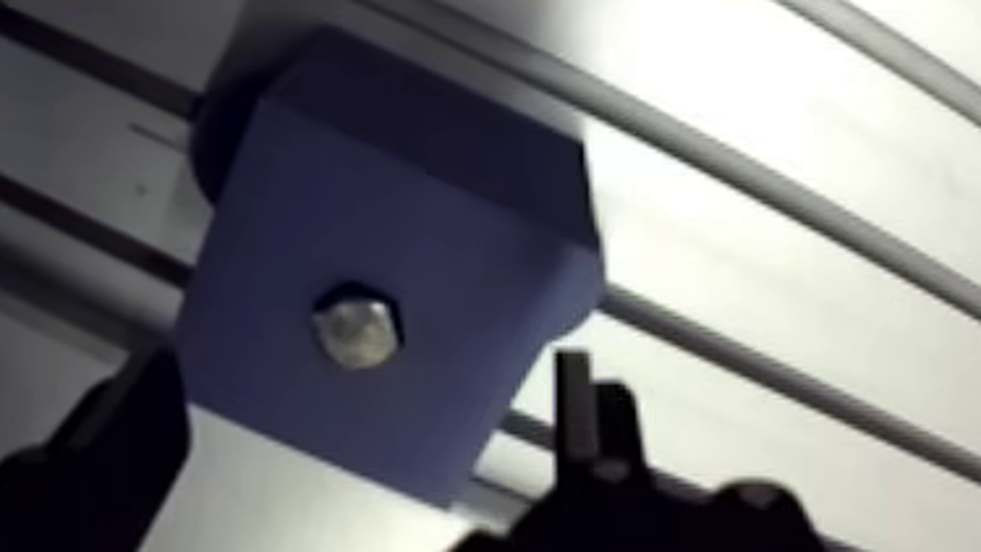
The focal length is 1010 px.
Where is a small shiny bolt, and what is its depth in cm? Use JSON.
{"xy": [354, 312], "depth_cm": 20.3}
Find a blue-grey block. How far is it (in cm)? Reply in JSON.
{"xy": [401, 192], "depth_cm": 19.6}
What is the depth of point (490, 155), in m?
0.220
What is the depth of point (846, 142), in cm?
26.3
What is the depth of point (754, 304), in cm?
28.4
